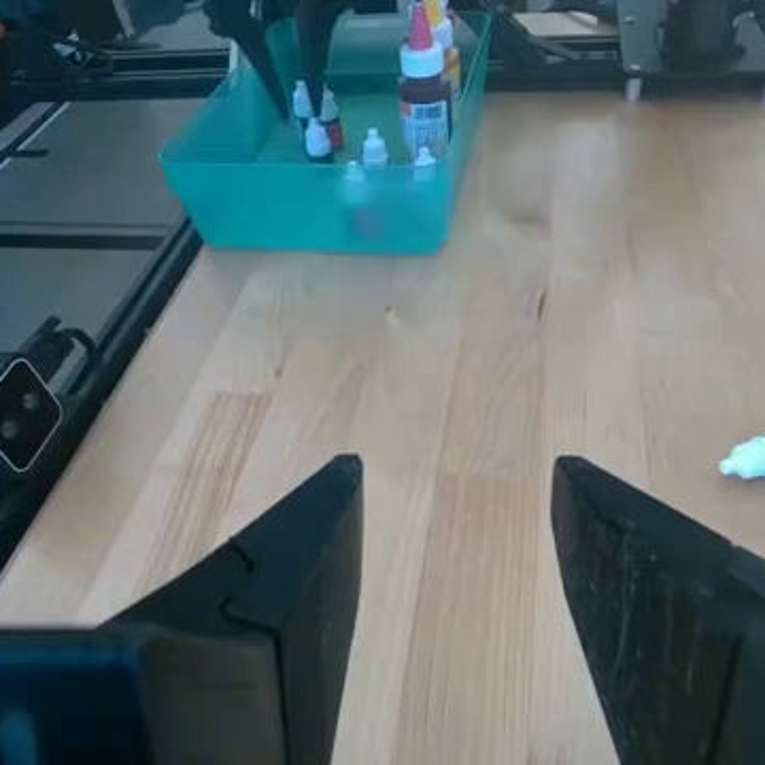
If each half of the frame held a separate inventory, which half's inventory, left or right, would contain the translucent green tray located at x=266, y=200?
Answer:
left
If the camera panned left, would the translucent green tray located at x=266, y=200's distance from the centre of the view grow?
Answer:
no
